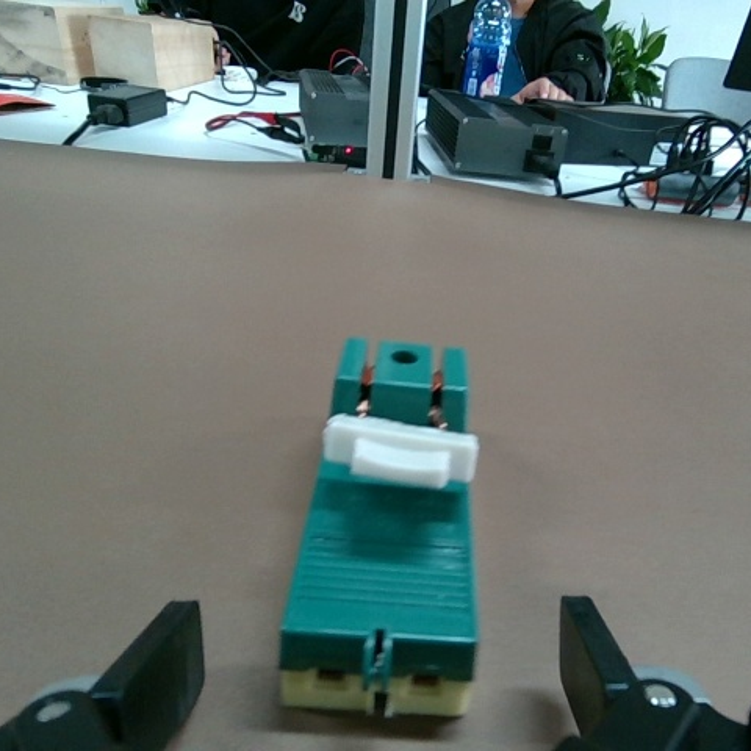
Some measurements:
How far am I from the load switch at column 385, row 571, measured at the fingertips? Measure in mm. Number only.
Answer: 33
